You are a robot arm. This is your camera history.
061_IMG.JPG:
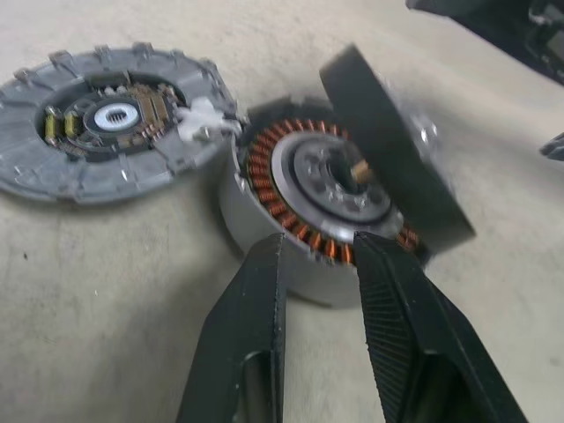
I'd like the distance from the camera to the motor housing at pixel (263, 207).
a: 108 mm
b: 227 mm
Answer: a
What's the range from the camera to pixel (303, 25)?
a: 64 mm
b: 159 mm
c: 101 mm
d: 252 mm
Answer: d
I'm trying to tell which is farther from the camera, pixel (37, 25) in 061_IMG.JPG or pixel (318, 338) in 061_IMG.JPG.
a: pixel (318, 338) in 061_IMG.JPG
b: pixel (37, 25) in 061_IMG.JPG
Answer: b
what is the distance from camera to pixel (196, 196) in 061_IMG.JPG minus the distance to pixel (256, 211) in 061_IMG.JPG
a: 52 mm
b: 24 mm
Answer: b
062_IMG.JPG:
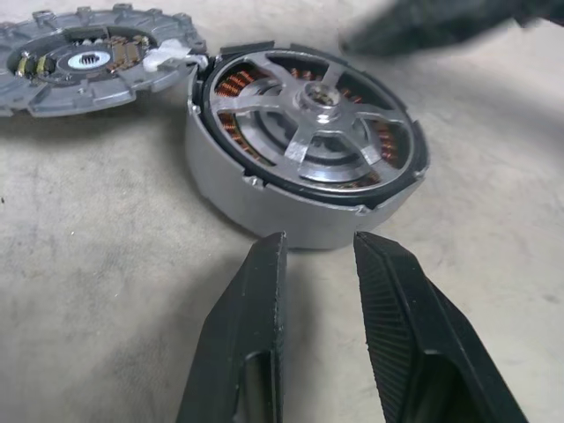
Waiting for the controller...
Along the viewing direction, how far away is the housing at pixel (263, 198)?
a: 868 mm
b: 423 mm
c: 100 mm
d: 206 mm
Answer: c
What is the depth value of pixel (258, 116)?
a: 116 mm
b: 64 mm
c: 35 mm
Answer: a
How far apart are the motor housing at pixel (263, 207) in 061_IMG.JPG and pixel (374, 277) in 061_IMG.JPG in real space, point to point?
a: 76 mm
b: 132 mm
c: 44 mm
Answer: c
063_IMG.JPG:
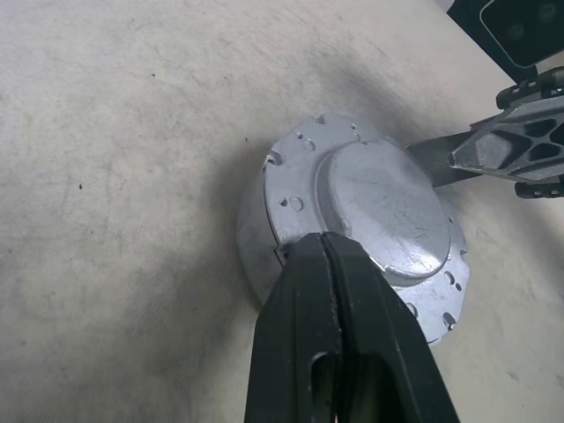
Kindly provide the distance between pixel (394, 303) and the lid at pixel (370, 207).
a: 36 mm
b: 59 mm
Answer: b
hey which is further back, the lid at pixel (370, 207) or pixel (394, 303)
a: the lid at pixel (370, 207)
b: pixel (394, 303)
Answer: a
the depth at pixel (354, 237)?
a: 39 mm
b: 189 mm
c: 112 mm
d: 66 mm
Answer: c
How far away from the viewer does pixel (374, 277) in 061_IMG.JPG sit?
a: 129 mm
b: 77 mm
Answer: b
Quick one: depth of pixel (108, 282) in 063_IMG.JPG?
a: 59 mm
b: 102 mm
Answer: b
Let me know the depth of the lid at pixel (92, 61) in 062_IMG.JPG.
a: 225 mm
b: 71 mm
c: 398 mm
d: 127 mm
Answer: d
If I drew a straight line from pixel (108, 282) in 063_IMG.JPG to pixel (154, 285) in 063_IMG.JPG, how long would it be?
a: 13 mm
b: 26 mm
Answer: a
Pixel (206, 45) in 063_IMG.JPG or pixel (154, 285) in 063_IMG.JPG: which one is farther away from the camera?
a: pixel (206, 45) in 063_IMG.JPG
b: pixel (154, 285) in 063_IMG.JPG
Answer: a
